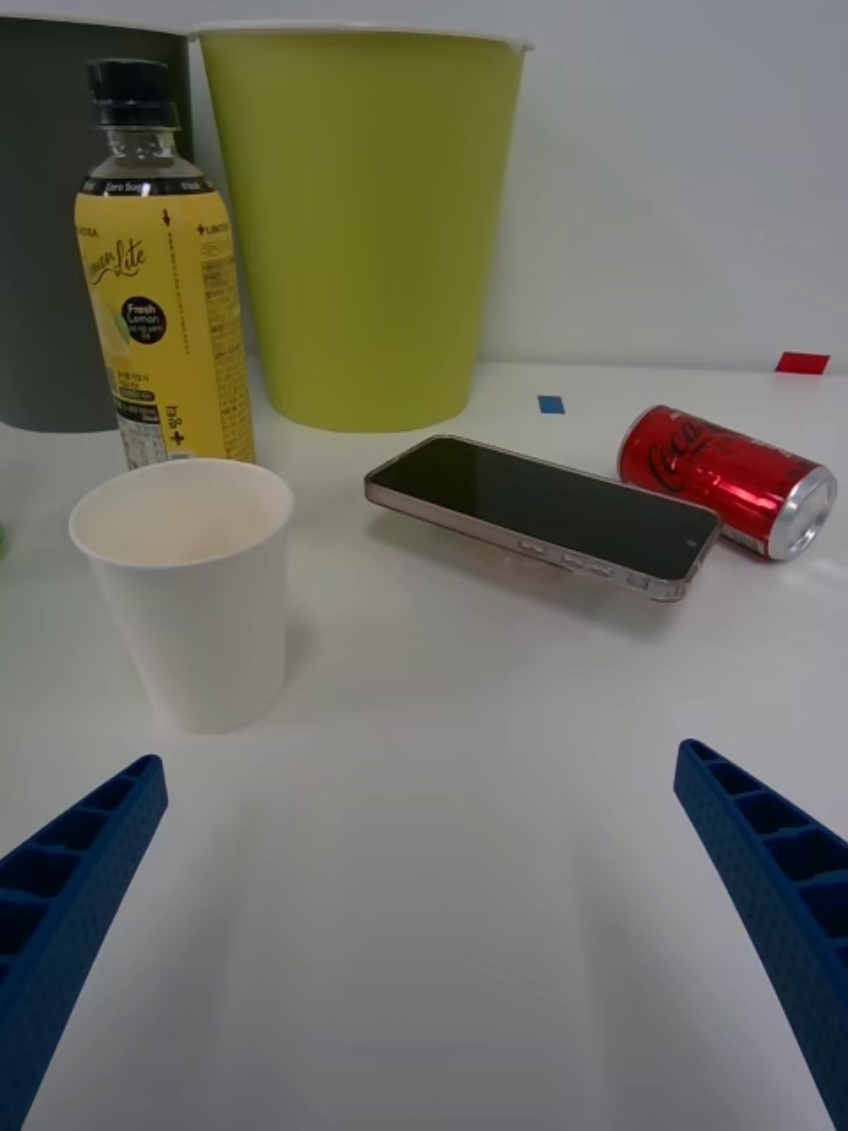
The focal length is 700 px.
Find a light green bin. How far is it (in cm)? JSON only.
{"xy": [364, 232], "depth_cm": 40.8}
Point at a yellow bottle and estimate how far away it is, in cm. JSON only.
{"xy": [163, 281], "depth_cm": 28.2}
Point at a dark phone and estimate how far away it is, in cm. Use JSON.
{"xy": [545, 511], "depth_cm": 32.4}
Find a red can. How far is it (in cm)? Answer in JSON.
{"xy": [723, 483], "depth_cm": 36.0}
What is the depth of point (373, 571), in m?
0.347
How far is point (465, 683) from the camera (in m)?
0.283
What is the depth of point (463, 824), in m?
0.228
